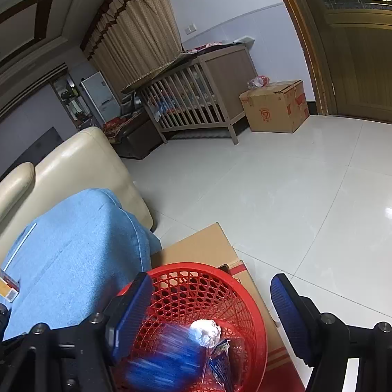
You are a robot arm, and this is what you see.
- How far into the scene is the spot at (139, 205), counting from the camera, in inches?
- It's roughly 46.6 in from the lens.
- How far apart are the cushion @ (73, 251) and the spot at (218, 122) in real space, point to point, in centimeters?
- Around 174.1 cm, point to point.
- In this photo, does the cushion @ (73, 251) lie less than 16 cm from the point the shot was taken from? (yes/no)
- No.
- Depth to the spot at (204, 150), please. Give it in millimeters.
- Close to 2012 mm.
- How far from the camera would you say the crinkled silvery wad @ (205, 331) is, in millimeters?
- It's 272 mm away.
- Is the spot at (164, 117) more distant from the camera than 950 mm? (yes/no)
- Yes.
